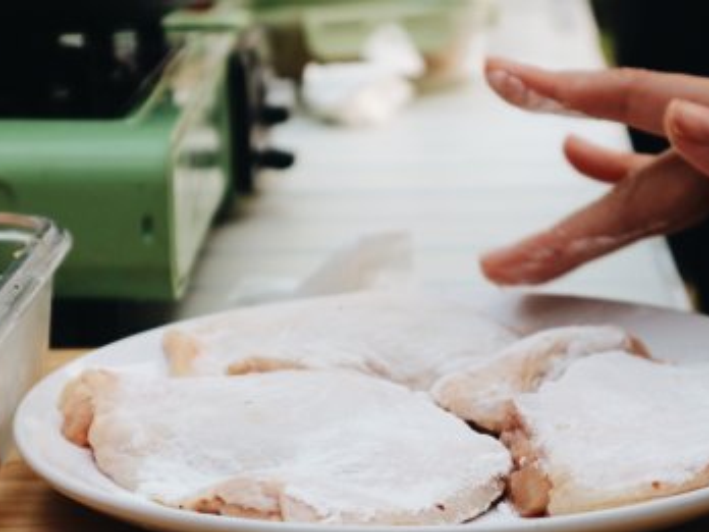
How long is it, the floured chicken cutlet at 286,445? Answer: 0.146 m
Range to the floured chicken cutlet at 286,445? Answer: 0.736 m
